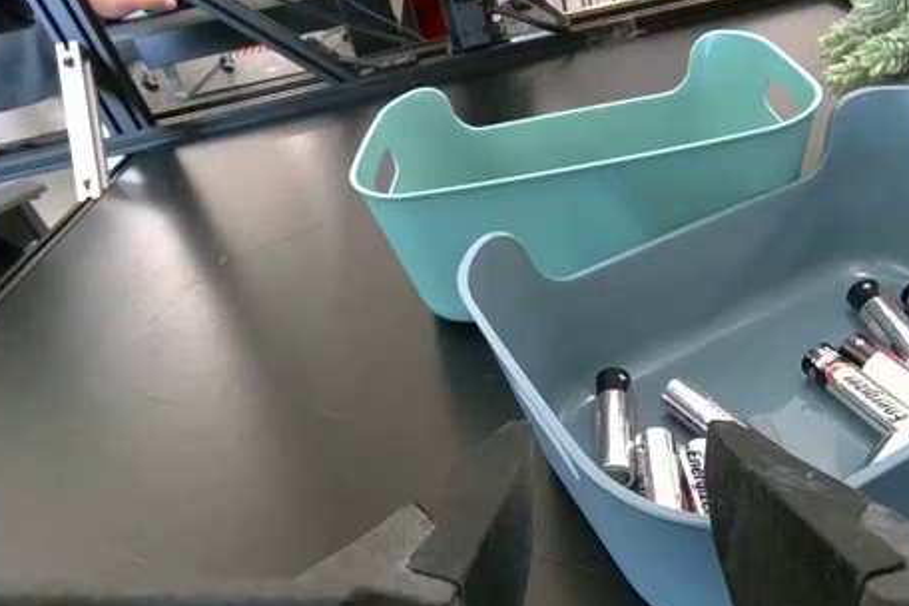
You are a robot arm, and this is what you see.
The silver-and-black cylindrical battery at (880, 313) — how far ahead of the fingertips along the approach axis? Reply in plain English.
The silver-and-black cylindrical battery at (880, 313): 147 mm.

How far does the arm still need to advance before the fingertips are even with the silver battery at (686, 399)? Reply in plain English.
Roughly 122 mm ahead of the tips.

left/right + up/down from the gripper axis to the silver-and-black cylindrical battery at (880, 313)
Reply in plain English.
The in-plane displacement from the gripper axis to the silver-and-black cylindrical battery at (880, 313) amounts to 121 mm to the right and 24 mm down.

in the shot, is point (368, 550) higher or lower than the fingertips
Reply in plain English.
Point (368, 550) is lower in the shot.

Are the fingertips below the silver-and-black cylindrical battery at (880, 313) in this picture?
Yes.

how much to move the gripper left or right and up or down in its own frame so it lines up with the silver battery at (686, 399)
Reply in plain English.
Aligning the claw with the silver battery at (686, 399) in the gripper frame takes 41 mm to the right and 49 mm down.

